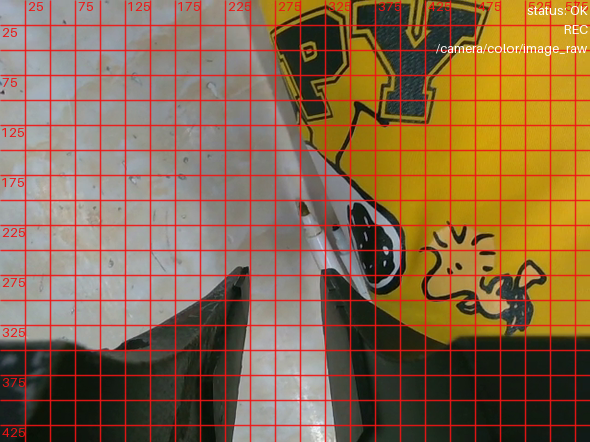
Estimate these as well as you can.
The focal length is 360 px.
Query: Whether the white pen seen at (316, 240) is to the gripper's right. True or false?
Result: true
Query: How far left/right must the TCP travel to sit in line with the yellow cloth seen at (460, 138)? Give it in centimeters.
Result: 5.2 centimeters right
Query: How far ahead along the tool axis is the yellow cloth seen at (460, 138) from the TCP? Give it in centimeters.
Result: 0.6 centimeters
